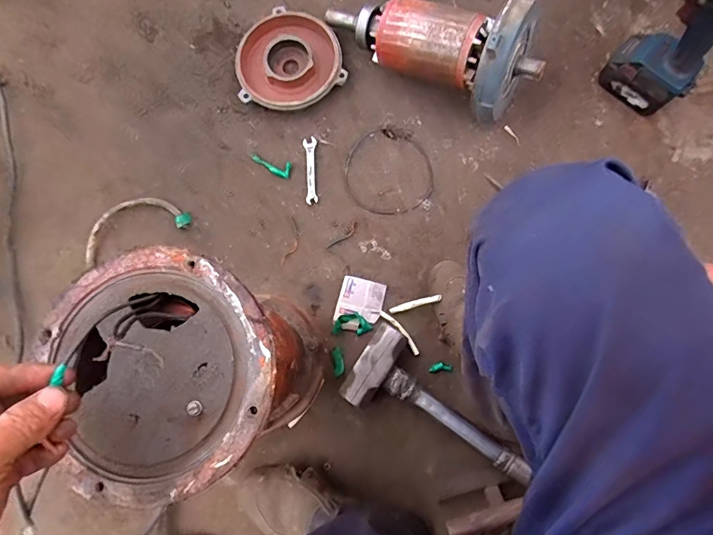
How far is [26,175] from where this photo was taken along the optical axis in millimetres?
730

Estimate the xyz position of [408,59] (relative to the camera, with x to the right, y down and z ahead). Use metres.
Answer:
(0.082, -0.330, 0.684)

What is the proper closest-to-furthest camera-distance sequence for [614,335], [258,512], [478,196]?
[614,335], [258,512], [478,196]

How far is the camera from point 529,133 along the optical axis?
726 millimetres

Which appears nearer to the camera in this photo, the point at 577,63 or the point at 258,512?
the point at 258,512

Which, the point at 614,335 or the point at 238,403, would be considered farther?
the point at 238,403

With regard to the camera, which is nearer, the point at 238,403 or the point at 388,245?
the point at 238,403

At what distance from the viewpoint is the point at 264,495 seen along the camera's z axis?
61.5 cm

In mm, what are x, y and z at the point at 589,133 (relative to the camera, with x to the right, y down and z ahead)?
(393, -227, 727)

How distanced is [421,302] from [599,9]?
61.6 centimetres

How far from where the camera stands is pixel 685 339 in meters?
0.243

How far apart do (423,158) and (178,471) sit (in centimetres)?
59.6

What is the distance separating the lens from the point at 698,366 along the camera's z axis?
9.66 inches

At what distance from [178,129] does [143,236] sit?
20.1cm

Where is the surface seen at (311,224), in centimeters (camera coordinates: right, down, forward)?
(-7.5, -7.3, 72.8)

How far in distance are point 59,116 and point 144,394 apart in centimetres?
66.8

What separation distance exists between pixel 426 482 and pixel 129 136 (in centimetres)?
74.5

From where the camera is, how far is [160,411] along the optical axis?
317 millimetres

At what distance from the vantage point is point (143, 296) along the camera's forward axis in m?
0.334

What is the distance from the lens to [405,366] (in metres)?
0.669

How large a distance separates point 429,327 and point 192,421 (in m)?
0.441

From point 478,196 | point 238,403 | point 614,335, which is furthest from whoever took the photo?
point 478,196

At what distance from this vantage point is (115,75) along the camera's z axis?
766 millimetres
